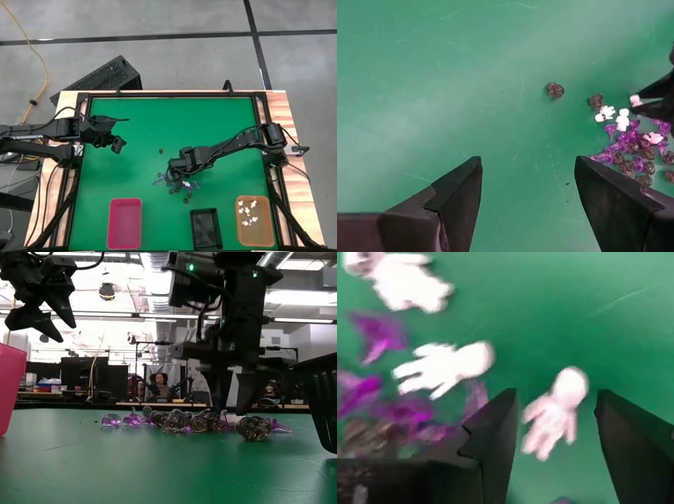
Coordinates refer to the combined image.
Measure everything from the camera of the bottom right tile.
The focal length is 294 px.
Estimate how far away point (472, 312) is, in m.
0.11
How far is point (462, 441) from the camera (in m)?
0.07
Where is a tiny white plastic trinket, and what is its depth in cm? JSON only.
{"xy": [551, 411], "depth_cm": 11.2}
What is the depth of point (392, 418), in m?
0.12
